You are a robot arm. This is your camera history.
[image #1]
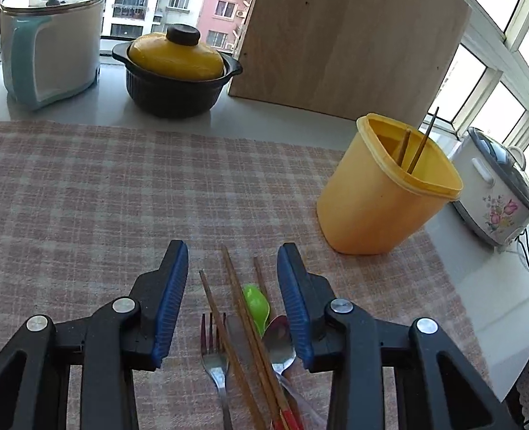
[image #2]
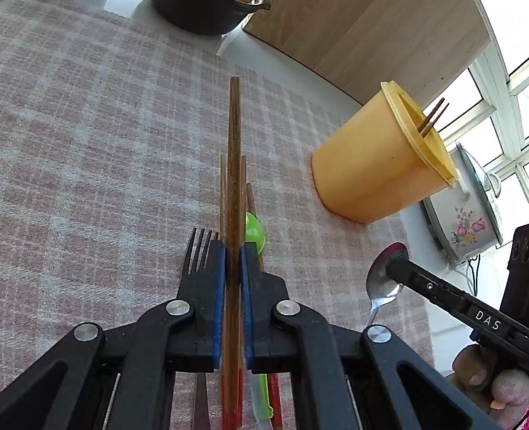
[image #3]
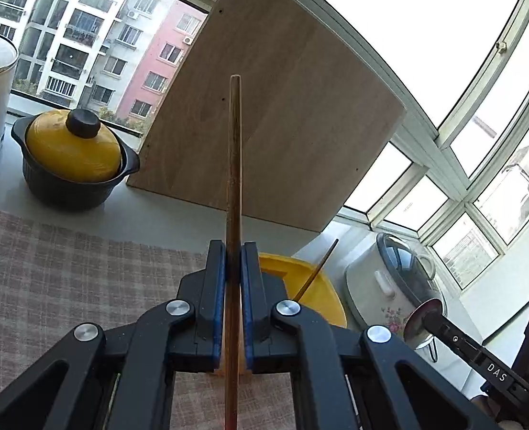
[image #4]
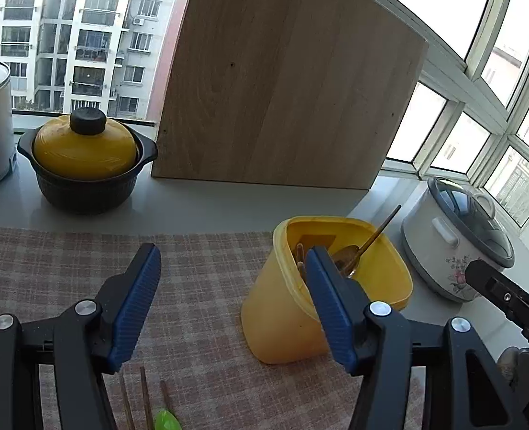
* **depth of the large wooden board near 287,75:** 447 mm
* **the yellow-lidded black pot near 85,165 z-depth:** 298 mm
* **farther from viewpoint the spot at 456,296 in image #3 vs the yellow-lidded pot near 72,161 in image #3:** the spot at 456,296 in image #3
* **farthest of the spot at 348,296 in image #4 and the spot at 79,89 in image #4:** the spot at 79,89 in image #4
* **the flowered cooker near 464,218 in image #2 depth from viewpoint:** 521 mm
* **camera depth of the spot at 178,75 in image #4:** 375 mm
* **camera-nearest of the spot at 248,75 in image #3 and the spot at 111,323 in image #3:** the spot at 111,323 in image #3
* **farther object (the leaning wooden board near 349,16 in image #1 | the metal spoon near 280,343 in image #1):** the leaning wooden board
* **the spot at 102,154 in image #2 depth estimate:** 192 mm
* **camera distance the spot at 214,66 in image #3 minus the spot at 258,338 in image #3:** 329 mm
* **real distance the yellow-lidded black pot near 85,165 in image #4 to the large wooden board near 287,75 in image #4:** 341 mm
